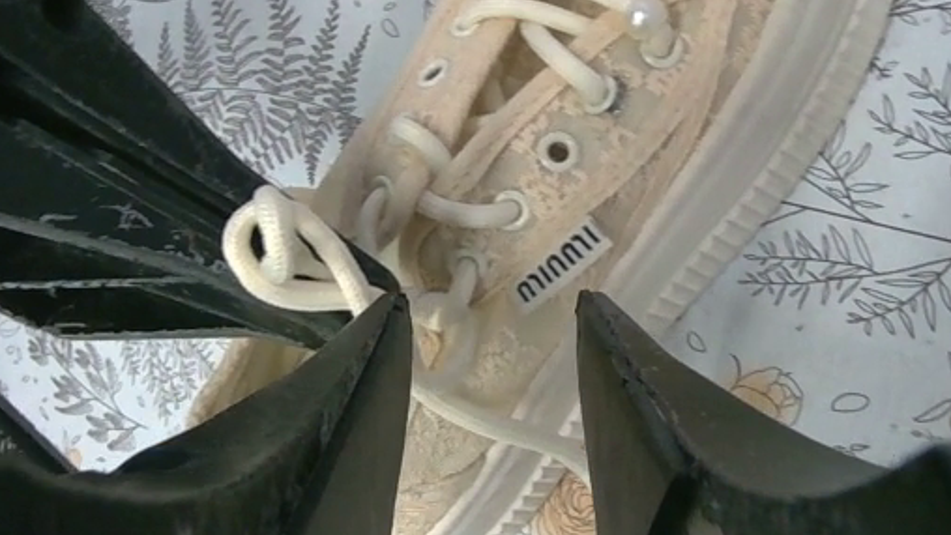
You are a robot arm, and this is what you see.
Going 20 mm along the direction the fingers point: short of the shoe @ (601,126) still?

Yep.

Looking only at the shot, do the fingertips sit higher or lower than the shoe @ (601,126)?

The fingertips are lower in the shot.

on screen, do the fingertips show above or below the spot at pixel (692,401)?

The fingertips appear above the spot at pixel (692,401) in the image.

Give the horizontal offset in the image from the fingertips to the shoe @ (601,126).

Seen from the wrist camera, the shoe @ (601,126) is offset from the fingertips by 23 mm right.

